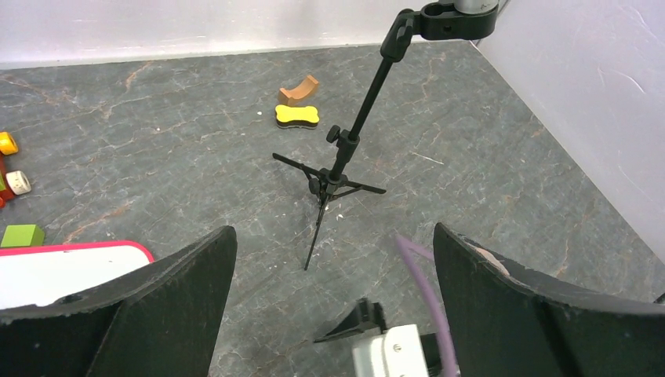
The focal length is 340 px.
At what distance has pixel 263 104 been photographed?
582 millimetres

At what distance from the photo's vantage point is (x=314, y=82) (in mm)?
612

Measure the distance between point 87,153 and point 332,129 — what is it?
33.9cm

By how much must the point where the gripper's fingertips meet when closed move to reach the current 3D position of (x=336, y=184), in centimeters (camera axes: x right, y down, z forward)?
(0.0, -2.5, 30.0)

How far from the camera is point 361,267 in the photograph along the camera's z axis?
0.476 metres

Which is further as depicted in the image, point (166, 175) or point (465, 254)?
point (166, 175)

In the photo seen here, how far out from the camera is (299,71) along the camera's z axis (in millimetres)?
651

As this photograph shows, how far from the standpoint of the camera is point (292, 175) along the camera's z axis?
0.524 m

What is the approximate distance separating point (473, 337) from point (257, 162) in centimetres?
45.4

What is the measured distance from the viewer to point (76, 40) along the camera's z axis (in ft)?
1.701

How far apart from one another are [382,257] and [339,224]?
7.8cm

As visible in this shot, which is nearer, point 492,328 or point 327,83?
point 492,328

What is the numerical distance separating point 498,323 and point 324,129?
20.68 inches

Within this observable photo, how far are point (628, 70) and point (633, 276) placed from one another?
39.8 cm

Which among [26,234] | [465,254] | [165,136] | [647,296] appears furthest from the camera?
[647,296]

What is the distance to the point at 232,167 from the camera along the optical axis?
503 mm

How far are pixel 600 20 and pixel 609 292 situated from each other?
537 millimetres

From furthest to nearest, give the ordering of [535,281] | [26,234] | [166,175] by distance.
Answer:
[166,175] → [26,234] → [535,281]

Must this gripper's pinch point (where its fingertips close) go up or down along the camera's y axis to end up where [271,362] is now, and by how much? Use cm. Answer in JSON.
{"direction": "down", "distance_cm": 17.8}

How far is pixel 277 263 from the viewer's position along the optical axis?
447 mm

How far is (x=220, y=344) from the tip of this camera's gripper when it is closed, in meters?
0.308

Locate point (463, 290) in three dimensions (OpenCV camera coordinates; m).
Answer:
(0.041, 0.033, 0.112)

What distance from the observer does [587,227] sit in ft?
2.119

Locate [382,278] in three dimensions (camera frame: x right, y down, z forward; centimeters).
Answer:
(6.2, 12.4, 47.6)

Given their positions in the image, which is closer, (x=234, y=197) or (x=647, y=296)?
(x=234, y=197)

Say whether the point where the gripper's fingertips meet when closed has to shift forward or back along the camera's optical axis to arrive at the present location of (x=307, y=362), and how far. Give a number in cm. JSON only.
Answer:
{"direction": "forward", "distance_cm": 24.6}

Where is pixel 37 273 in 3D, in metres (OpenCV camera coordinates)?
(-0.319, 0.089, 0.356)
